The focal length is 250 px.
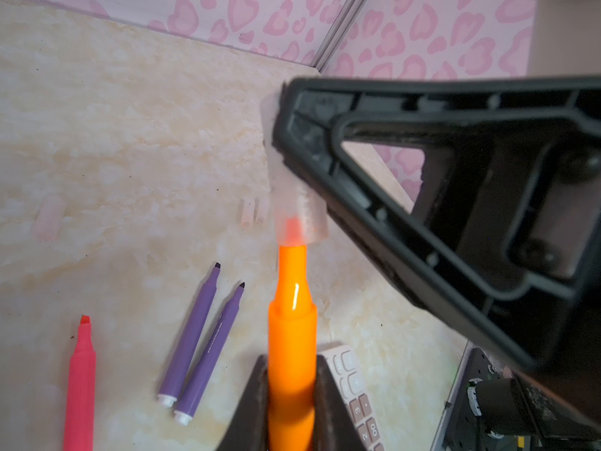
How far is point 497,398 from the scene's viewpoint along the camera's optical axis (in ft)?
1.182

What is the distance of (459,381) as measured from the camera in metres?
0.410

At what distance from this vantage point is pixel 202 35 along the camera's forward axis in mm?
509

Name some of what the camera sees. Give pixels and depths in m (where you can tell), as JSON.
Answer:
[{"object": "calculator", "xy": [348, 374], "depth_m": 0.286}, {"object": "cap", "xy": [301, 218]}, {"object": "pink-red pen", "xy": [80, 382], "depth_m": 0.168}, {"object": "bright orange pen", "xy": [292, 331]}]

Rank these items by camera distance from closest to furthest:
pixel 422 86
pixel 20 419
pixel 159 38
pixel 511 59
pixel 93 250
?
pixel 422 86, pixel 20 419, pixel 93 250, pixel 159 38, pixel 511 59

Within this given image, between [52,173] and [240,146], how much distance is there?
22.8cm

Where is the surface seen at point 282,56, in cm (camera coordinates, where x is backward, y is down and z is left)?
(-67.5, -42.3, 5.1)

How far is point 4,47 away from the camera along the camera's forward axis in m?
0.261

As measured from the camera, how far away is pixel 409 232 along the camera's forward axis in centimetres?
6.3

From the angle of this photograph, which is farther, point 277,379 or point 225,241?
point 225,241

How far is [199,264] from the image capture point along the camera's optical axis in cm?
26.8

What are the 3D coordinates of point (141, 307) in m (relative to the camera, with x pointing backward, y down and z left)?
(-0.220, 0.069, 0.143)

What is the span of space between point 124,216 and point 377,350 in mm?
345

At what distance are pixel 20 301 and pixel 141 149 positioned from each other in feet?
0.596

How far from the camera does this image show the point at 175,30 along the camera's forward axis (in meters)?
0.469

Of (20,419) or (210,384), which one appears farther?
(210,384)

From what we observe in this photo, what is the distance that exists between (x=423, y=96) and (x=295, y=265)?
0.168ft

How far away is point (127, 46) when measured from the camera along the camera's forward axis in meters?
0.363
